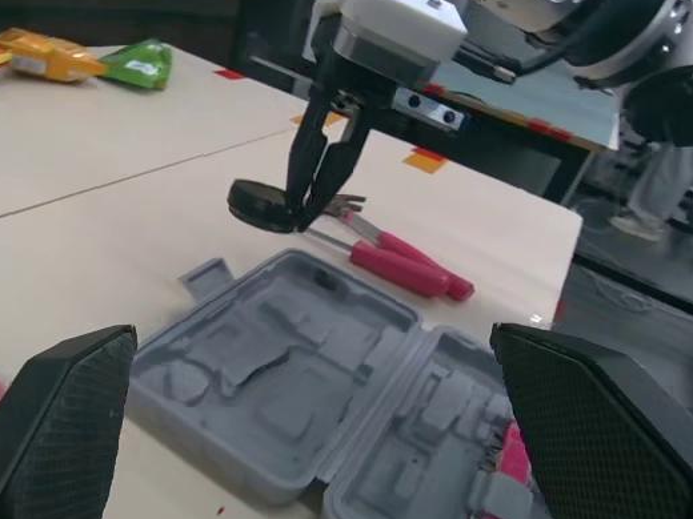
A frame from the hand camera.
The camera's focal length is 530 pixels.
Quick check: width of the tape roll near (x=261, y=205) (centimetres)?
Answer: 2.9 centimetres
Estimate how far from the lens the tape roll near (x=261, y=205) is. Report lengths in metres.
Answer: 0.311 metres
